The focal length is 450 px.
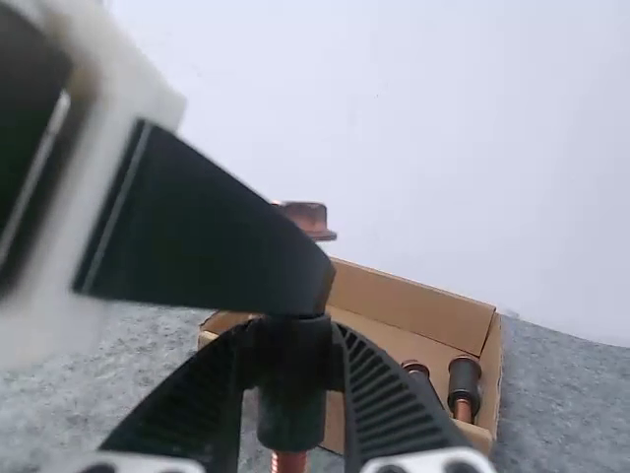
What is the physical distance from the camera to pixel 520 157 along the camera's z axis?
1.310ft

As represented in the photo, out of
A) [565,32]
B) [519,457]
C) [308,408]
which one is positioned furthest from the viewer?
[565,32]

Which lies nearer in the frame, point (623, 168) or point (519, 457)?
point (519, 457)

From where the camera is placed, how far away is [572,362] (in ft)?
1.22

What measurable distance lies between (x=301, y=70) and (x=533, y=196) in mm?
252

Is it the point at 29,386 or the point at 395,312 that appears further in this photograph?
the point at 395,312

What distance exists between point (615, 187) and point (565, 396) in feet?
0.60

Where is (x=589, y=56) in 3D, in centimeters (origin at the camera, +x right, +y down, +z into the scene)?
(22.5, -14.2, 35.9)

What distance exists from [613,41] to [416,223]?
218 millimetres

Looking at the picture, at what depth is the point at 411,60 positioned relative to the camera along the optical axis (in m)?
0.41

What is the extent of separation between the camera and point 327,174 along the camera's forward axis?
1.547 ft

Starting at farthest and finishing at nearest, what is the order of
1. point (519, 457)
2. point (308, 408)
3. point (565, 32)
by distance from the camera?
1. point (565, 32)
2. point (519, 457)
3. point (308, 408)

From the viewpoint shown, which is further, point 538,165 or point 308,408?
point 538,165

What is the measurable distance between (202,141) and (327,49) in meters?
0.18

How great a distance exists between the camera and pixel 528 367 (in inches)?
13.89

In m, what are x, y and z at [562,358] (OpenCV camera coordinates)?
(0.211, 0.104, 0.373)

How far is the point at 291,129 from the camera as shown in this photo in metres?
0.47

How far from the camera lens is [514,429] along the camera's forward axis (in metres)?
0.28

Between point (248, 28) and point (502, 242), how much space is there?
1.089ft

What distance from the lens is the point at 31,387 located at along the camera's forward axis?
0.873ft

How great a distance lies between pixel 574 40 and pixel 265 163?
0.30m

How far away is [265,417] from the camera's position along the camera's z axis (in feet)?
0.38

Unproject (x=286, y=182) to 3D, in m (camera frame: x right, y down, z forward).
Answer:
(-0.026, -0.055, 0.492)
